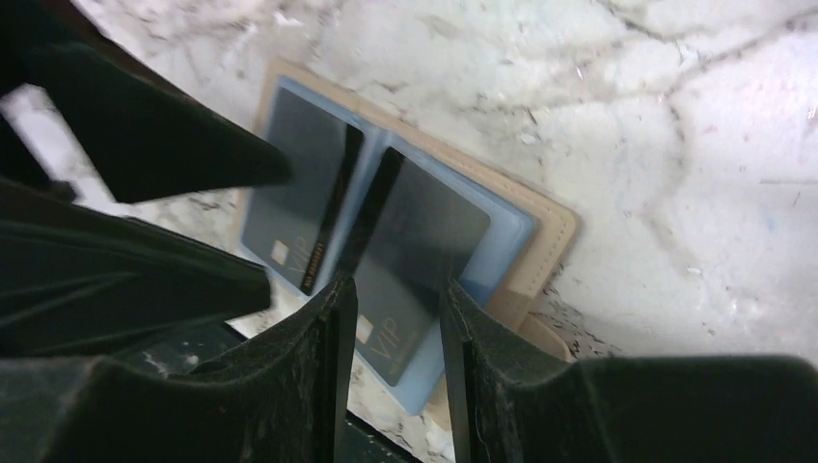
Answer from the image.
How far to the left or right of where the gripper is pointing is the dark credit card @ (422, 227)?

0.9 cm to the right

How far to the left or right of where the gripper is pointing is the small tan folding card holder @ (530, 274)?

4.8 cm to the right

How much approach distance remains between the fingertips and the dark credit card @ (422, 227)?

Approximately 2.5 cm

